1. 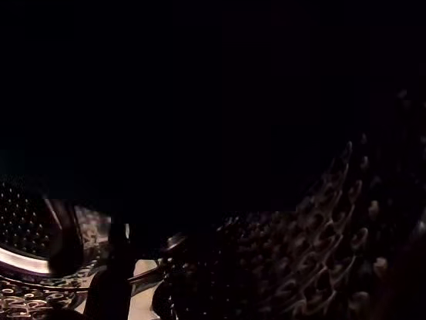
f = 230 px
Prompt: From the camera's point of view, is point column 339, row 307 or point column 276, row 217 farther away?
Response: Point column 276, row 217

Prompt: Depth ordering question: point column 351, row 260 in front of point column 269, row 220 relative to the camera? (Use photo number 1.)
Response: Yes

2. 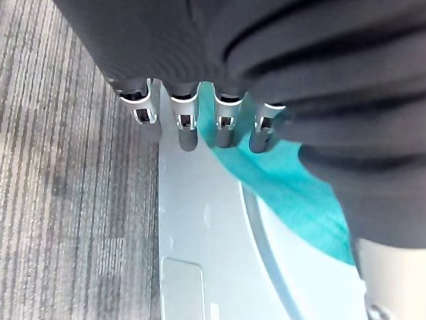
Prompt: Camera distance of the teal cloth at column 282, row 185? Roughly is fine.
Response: 15 cm

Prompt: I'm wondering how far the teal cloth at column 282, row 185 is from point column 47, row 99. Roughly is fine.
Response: 30 cm

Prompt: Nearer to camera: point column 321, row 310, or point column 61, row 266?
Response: Point column 321, row 310

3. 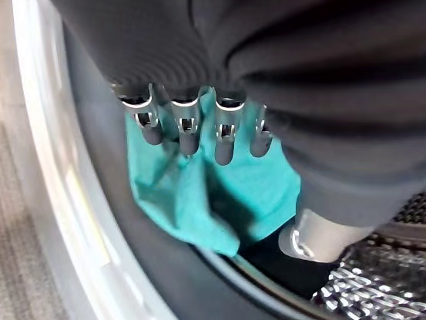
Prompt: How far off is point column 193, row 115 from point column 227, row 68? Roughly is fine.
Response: 6 cm

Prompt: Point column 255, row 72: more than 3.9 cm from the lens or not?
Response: Yes

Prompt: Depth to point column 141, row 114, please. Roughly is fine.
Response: 14 cm

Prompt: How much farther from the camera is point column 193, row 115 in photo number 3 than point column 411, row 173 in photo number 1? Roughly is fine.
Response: 8 cm

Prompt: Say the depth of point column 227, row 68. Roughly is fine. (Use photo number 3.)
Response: 8 cm

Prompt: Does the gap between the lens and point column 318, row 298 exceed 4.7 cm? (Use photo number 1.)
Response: Yes

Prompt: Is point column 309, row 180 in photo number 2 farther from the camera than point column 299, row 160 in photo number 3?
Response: Yes

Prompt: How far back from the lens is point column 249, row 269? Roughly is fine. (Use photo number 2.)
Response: 19 cm

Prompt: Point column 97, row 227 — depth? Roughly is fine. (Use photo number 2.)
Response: 30 cm

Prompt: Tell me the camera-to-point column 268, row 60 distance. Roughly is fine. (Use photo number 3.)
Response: 6 cm

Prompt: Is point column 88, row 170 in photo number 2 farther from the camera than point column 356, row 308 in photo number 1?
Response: Yes

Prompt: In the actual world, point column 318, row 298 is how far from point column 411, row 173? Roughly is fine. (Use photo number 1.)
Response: 4 cm

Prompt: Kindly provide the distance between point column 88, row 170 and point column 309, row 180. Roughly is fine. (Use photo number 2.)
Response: 27 cm

